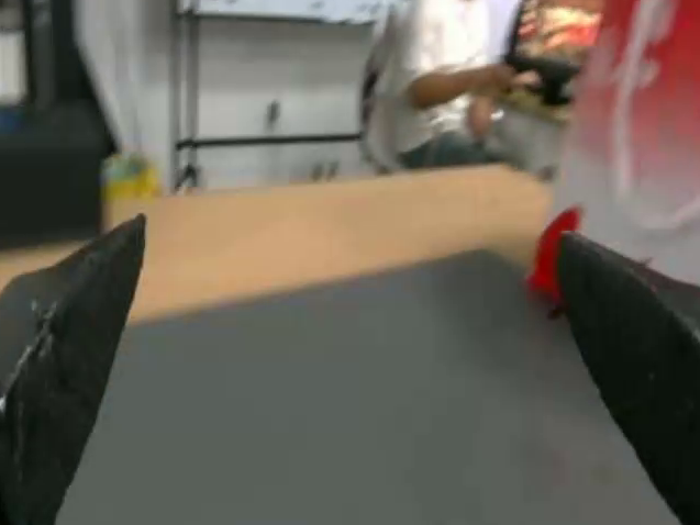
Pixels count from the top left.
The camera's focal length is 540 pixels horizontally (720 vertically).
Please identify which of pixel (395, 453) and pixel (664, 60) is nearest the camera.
pixel (395, 453)
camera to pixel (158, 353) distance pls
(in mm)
418
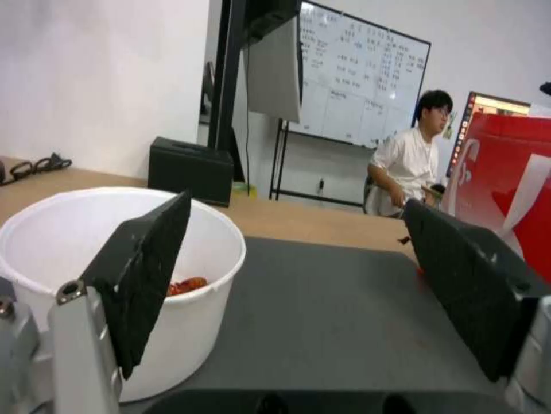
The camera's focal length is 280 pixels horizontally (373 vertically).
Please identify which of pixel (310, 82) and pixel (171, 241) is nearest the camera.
pixel (171, 241)
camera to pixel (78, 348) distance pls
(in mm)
65
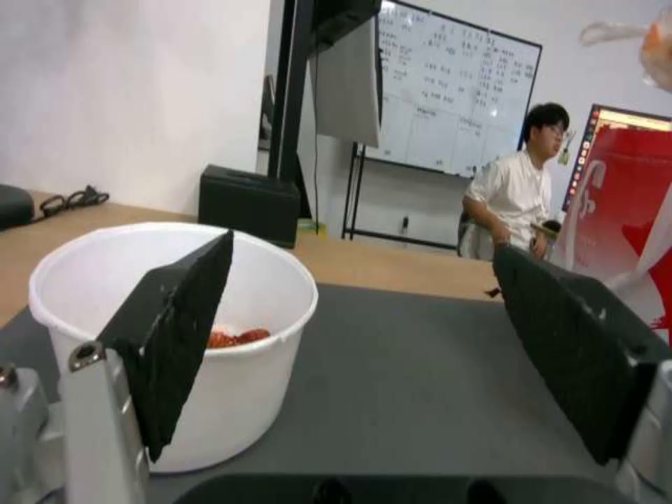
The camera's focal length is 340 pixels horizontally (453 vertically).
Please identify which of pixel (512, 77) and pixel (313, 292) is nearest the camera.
pixel (313, 292)
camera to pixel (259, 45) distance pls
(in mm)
757
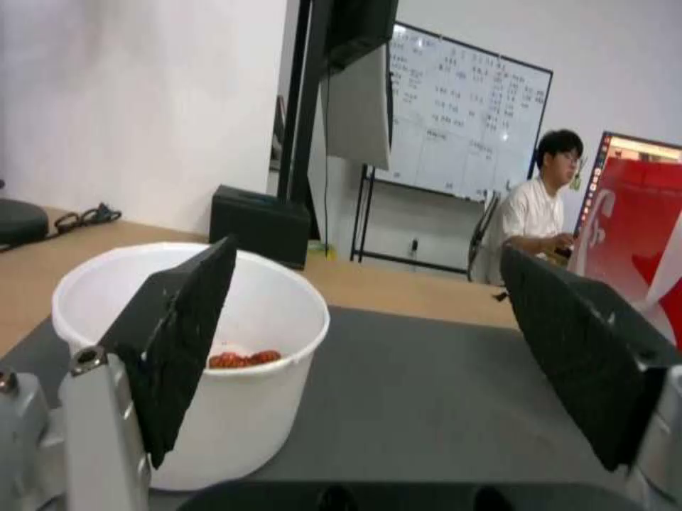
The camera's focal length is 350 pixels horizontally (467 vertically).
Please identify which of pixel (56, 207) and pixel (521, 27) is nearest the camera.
pixel (56, 207)
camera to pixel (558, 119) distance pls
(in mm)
3199
